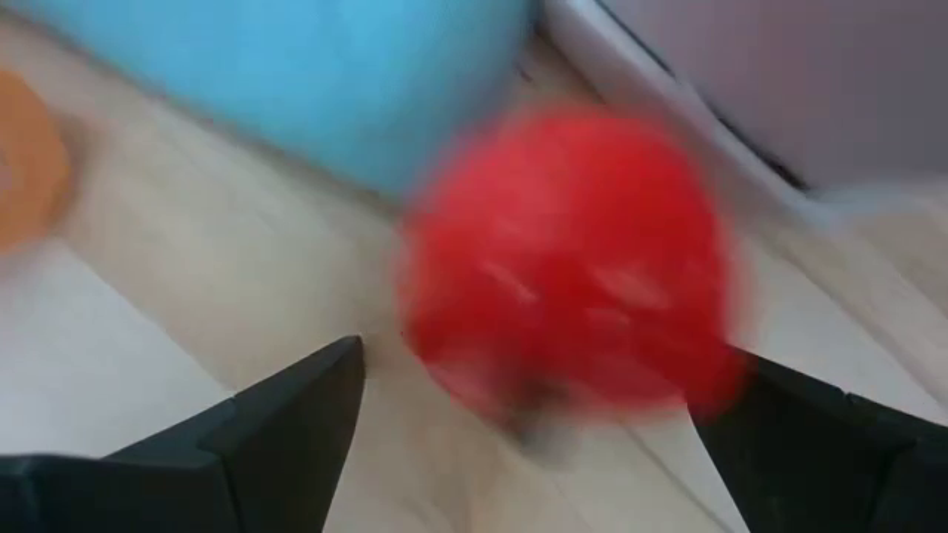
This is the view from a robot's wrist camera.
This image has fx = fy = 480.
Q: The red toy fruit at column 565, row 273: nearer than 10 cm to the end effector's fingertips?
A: Yes.
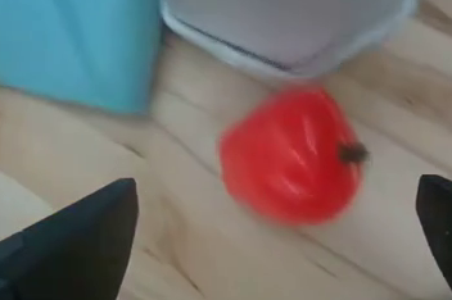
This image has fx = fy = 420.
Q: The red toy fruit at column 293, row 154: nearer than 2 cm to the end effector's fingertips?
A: No.
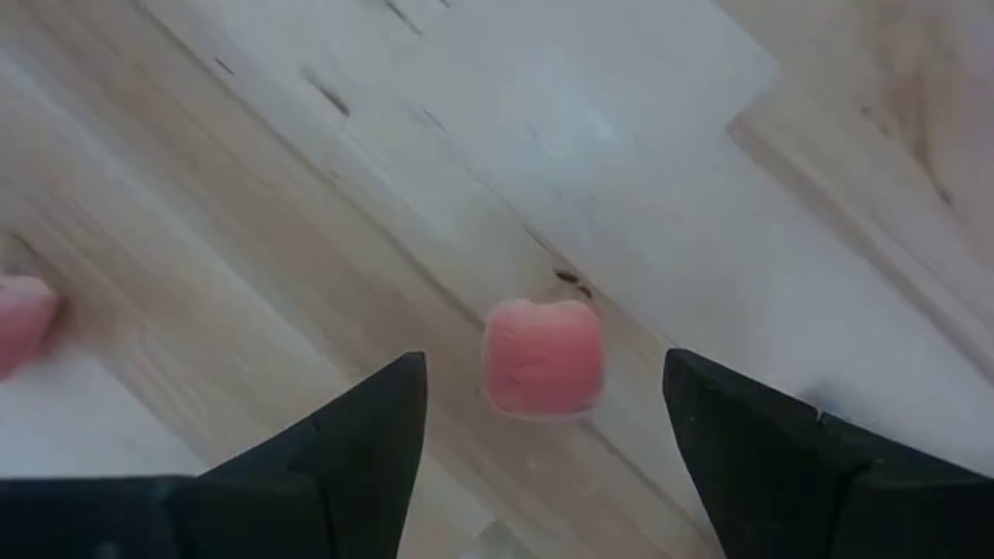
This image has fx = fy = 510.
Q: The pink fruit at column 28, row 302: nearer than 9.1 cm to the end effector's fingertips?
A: No.
